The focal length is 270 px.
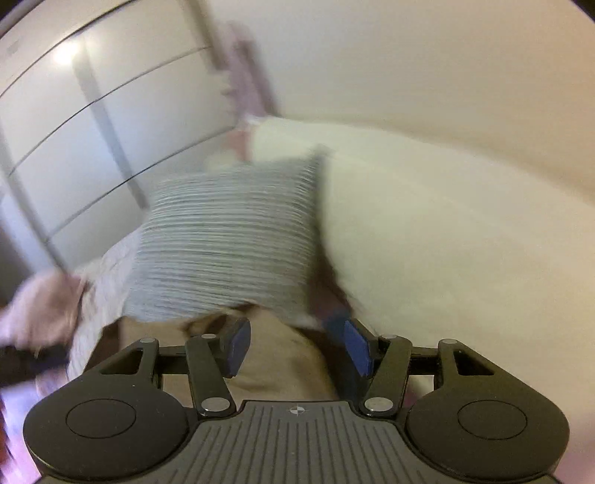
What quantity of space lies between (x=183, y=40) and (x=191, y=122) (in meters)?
0.619

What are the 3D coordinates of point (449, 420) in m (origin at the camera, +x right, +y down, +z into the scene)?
(0.034, 0.036, 0.047)

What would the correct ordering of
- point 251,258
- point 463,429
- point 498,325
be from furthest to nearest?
point 251,258, point 498,325, point 463,429

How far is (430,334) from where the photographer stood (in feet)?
0.909

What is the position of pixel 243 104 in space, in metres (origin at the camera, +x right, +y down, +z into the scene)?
(-0.257, -0.743, 1.181)

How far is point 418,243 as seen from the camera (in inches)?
11.45

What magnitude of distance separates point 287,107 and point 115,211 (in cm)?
146.3

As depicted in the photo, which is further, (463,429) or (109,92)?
(109,92)

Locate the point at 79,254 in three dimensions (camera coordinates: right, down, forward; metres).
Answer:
(-1.653, -0.032, 1.640)

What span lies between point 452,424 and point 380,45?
0.556m

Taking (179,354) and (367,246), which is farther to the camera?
(367,246)

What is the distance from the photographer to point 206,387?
2.51 inches

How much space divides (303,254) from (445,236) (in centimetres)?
26.9

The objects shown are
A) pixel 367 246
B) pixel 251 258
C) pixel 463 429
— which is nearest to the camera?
pixel 463 429

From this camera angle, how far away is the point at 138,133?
149.8 cm

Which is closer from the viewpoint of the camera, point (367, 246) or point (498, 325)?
point (498, 325)

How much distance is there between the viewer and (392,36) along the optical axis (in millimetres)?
342

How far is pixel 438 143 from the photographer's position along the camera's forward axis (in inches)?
12.41

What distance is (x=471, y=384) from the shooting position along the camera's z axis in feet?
0.191

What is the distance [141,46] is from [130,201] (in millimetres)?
1102

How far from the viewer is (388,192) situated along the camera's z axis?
34.1 cm

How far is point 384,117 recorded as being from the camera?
1.624ft

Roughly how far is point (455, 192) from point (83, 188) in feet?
6.888
